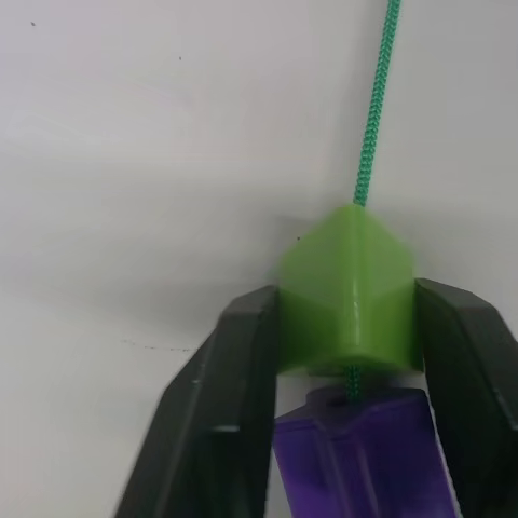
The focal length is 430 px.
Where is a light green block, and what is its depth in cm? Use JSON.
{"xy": [348, 308], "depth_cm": 7.7}
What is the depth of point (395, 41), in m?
0.109
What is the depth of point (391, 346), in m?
0.079
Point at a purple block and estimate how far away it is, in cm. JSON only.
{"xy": [354, 453], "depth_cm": 7.9}
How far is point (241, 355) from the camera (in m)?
0.066
